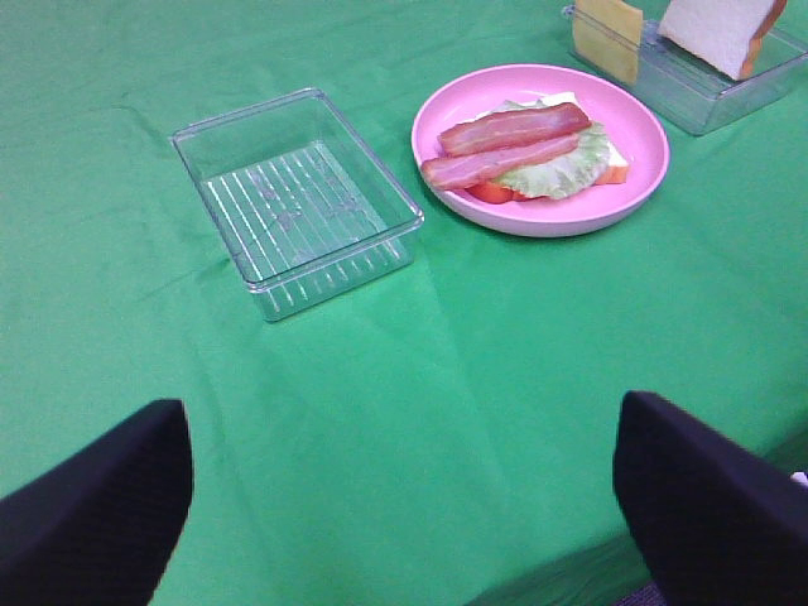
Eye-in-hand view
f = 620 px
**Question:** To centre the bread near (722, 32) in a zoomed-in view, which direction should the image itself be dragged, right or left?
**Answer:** left

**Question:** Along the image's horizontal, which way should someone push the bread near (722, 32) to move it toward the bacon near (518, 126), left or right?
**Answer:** left

